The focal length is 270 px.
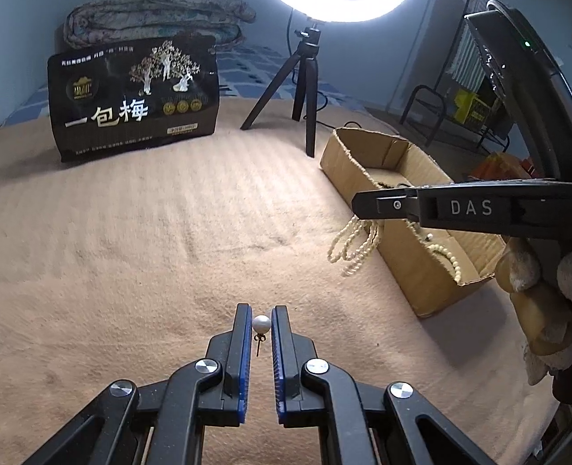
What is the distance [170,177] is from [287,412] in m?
0.295

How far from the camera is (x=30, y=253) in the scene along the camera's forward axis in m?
0.176

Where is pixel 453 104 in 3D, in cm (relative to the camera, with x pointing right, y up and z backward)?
(135.5, 101.3, -171.5)

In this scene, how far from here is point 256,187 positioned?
321mm

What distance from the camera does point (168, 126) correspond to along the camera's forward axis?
1.089 feet

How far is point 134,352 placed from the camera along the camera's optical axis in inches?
6.28

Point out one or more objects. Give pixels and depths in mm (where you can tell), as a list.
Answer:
- tripod (300, 91)
- necklace (354, 247)
- blanket (102, 252): 207 mm
- black snack bag (136, 100): 287 mm
- cardboard box (400, 247): 258 mm
- pearl stud earring (260, 324): 120 mm

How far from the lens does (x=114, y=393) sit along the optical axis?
5.6cm

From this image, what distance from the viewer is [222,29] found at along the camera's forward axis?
0.846 metres

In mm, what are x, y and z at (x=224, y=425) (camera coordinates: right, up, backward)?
(-16, -55, -63)

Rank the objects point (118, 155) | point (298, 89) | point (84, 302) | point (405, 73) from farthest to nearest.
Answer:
point (405, 73)
point (298, 89)
point (118, 155)
point (84, 302)

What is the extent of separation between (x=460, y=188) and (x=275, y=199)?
237 mm

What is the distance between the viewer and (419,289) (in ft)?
0.787

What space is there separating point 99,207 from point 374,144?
15.29 inches

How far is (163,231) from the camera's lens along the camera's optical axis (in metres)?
0.242

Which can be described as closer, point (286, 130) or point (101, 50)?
point (101, 50)

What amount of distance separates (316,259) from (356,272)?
0.138 feet

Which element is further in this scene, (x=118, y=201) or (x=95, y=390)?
(x=118, y=201)
